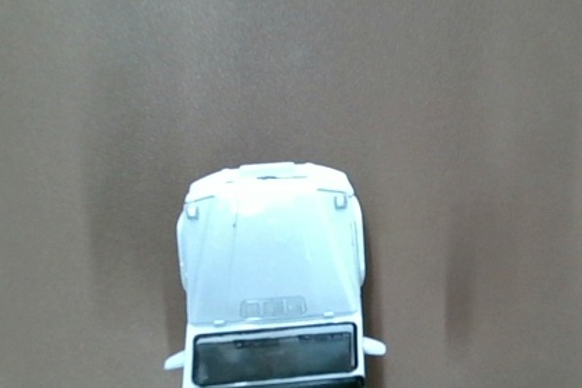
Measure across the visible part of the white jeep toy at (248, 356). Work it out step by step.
True size ≈ 5.1 cm
Endpoints: (171, 356), (363, 356)
Size in the image = 363 − 171 = 192 px
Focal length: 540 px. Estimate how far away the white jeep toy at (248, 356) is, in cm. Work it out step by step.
Depth = focal length × true size ÷ size in the image = 540 × 5.1 ÷ 192 = 14.3 cm
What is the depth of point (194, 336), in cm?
13.6
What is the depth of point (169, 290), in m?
0.168
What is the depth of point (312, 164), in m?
0.151
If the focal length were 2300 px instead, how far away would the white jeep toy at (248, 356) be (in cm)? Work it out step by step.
Depth = focal length × true size ÷ size in the image = 2300 × 5.1 ÷ 192 = 61.1 cm
